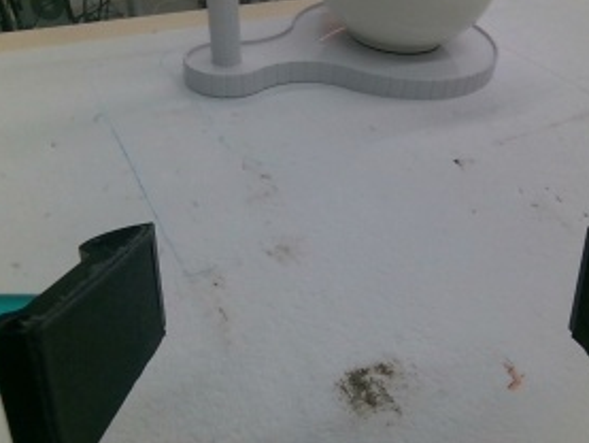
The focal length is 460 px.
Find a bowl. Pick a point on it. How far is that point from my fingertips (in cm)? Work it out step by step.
Where the fingertips would meet: at (360, 252), depth ≈ 11.4 cm
Bowl: at (405, 7), depth ≈ 30.8 cm
Ahead = object depth - fingertip depth = 30.8 - 11.4 = 19.4 cm
Right of the fingertips ≈ 4.6 cm
Down from the fingertips ≈ -15.1 cm
Total distance = √(ahead² + right² + down²) = √(19.4² + 4.6² + (-15.1)²) = 25.0 cm
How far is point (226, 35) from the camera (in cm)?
30.7
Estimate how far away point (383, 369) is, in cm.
17.4
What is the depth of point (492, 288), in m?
0.209
